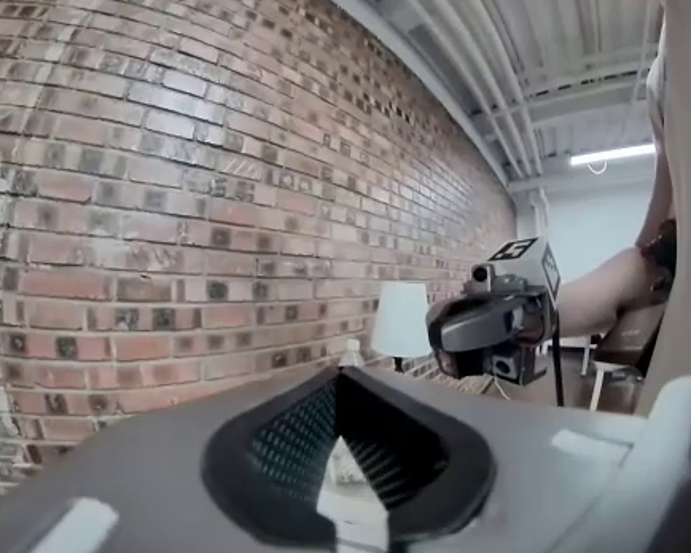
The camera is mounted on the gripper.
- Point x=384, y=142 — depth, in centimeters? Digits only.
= 98.2
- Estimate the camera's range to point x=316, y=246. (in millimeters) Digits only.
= 707
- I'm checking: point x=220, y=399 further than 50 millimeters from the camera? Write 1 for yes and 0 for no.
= 1
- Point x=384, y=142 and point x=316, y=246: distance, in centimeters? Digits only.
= 64.1
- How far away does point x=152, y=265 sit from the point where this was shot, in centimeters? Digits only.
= 40.1
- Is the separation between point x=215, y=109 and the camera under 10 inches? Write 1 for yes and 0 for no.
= 0
